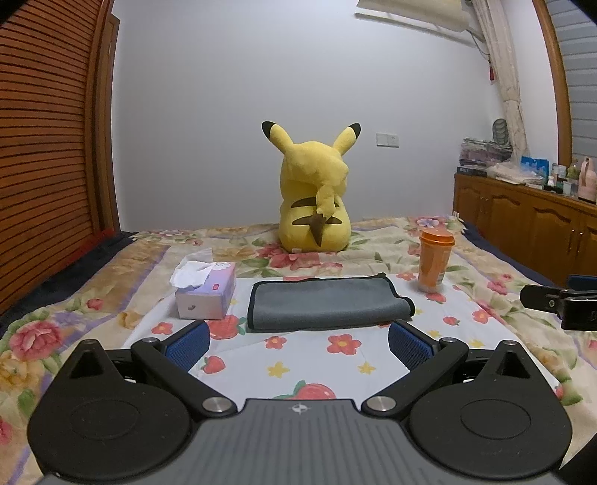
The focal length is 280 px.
Input: Check whether the distance from the camera to pixel (512, 210) is below 0.8 m. Write 1 for yes and 0 for no.
Output: 0
Input: What depth would a depth sensor at the camera report for pixel (432, 63), in m?
Output: Roughly 1.55 m.
Input: Please report the distance between the lens and pixel (230, 138). Measure in m.
Output: Looks like 1.66 m.
Input: Relative to the camera, is pixel (358, 241) farther off than pixel (159, 317)? Write 1 for yes and 0 for no.
Output: 1
Input: Depth of pixel (129, 106) from the viewer, in m?
Output: Its depth is about 1.47 m.
Input: Give me the range from the camera to pixel (213, 90). Measure in m.
Output: Looks like 1.53 m.
